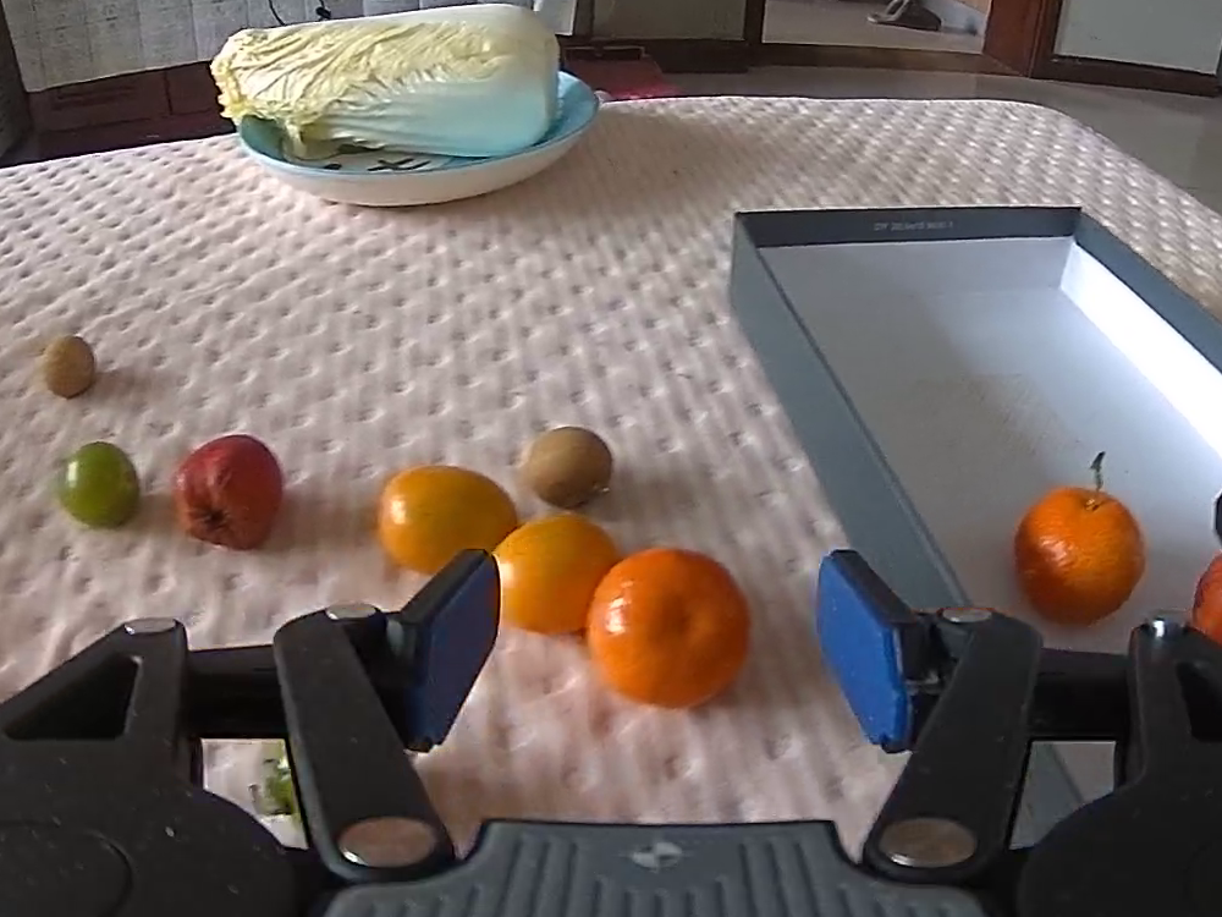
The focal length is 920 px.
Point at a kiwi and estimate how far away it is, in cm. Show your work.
Location: (566, 466)
Endpoints: (529, 446), (608, 488)
Apparent size = √((608 − 529)² + (488 − 446)²) = 89 px
Real size ≈ 2.7 cm
Distance from the camera = focal length × real size ÷ apparent size = 920 × 2.7 ÷ 89 = 27.9 cm
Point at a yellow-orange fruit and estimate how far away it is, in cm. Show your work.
Location: (556, 572)
Endpoints: (518, 629), (578, 515)
Apparent size = √((578 − 518)² + (629 − 515)²) = 129 px
Real size ≈ 3.3 cm
Distance from the camera = focal length × real size ÷ apparent size = 920 × 3.3 ÷ 129 = 23.5 cm
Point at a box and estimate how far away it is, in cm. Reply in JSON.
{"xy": [792, 350], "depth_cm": 29.7}
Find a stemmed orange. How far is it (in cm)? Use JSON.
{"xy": [1079, 554], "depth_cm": 22.3}
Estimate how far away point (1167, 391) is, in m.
0.33
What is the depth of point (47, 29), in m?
1.43
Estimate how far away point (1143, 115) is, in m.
2.44
